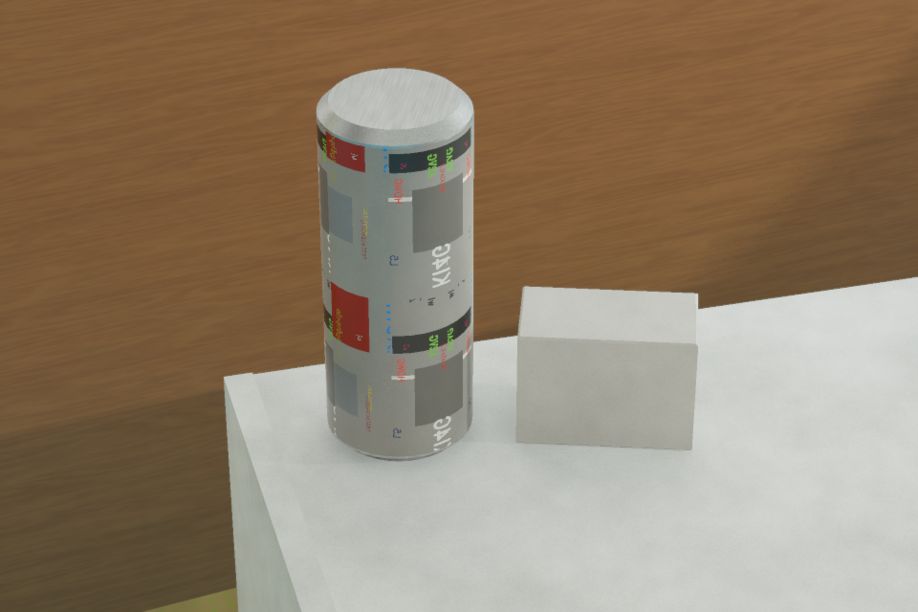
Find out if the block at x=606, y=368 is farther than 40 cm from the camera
Yes
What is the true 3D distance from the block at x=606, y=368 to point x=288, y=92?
85.9 cm
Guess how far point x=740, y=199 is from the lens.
189.4 cm
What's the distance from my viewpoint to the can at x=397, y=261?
82.3 cm
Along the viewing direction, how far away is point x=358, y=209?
81.6 cm
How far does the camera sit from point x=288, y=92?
168.6 cm
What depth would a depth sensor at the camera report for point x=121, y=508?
180.7 cm
